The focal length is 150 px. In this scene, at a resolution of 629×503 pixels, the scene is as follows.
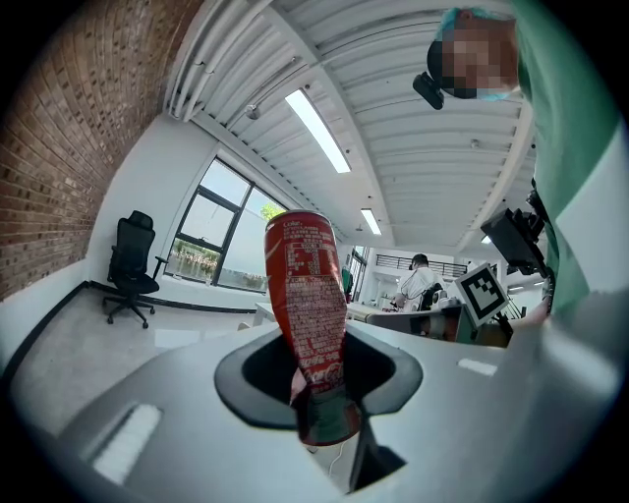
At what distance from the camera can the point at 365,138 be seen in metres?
1.543

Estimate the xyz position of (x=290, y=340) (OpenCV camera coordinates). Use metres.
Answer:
(-0.012, 0.050, 0.074)

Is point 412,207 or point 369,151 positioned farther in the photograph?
point 412,207

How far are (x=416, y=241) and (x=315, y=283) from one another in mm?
5026

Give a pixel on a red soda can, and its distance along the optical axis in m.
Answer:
(307, 295), 0.079 m

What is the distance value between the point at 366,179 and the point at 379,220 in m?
1.552

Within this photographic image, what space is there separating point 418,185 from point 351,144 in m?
1.282

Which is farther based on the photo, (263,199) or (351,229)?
(351,229)

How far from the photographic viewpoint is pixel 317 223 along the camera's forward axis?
9.6 cm

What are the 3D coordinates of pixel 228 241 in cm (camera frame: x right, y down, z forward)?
(-157.4, -16.5, 255.1)

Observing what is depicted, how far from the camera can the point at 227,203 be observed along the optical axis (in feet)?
8.084

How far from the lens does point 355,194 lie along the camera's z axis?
287.1cm

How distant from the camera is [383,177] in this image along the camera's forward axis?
85.33 inches

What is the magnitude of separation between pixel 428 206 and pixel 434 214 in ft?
1.098

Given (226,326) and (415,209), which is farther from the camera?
(415,209)

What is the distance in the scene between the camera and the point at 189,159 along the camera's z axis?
5.273ft

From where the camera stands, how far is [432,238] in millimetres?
3465

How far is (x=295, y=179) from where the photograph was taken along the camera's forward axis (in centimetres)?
293.8
